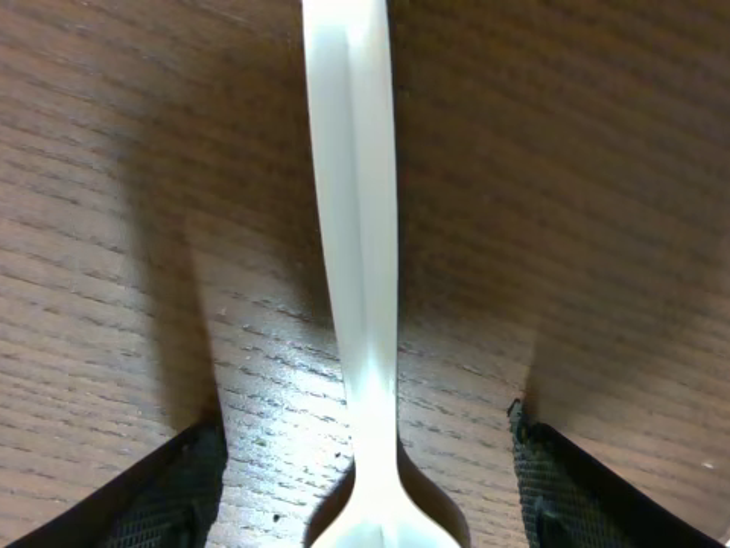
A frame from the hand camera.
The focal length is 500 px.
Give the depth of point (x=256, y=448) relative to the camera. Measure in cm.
9.5 cm
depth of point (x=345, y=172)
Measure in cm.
7.4 cm
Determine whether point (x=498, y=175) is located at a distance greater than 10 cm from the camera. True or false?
False
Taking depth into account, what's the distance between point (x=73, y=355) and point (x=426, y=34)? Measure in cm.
7.8 cm
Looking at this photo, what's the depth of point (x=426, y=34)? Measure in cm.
6.7 cm
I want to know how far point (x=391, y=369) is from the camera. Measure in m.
0.088 m
